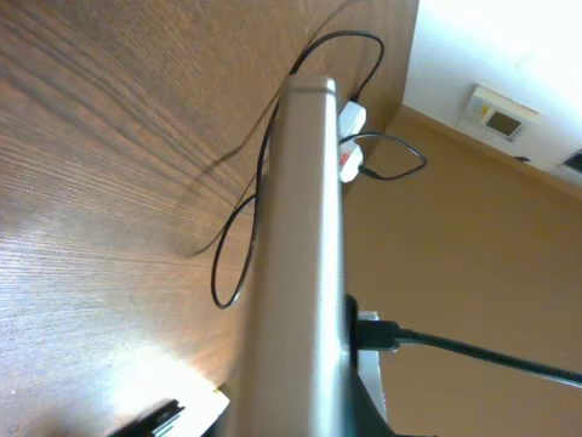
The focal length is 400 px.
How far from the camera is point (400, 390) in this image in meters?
0.838

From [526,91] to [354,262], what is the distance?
1.609ft

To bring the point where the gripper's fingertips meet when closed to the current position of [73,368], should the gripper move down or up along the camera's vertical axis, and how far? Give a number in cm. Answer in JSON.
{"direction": "down", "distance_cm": 8.4}

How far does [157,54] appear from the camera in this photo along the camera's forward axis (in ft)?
0.718

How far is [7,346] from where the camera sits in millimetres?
241

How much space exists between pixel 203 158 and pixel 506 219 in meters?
0.779

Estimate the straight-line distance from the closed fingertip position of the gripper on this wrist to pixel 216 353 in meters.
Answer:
0.631

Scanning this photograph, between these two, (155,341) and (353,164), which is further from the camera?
(353,164)

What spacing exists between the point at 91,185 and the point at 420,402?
0.823 metres

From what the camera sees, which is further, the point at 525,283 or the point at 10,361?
the point at 525,283

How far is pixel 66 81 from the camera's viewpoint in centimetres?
18.3

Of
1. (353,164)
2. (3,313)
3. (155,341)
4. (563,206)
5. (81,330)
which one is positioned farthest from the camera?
(563,206)

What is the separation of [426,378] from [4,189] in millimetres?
852

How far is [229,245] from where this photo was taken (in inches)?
18.27

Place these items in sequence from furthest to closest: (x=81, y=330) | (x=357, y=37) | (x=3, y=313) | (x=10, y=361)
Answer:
(x=357, y=37) → (x=81, y=330) → (x=10, y=361) → (x=3, y=313)

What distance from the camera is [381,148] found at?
3.155 ft

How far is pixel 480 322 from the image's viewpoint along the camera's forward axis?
829 millimetres

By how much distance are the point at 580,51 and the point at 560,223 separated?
449mm

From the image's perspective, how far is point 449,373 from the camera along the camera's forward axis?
82.4 centimetres

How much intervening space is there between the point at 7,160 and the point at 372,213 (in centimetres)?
82.4

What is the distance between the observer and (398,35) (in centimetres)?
60.6

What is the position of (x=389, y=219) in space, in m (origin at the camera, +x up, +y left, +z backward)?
(-0.002, -0.235, -0.923)

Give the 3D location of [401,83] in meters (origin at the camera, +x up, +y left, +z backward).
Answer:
(0.285, -0.235, -0.820)

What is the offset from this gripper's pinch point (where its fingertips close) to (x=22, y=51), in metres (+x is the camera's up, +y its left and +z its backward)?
(0.100, 0.110, -0.065)

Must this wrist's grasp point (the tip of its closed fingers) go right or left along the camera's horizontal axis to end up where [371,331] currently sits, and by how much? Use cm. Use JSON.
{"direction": "right", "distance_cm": 3.8}

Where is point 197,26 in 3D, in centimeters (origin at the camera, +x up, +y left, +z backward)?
(11.3, 5.5, -23.3)
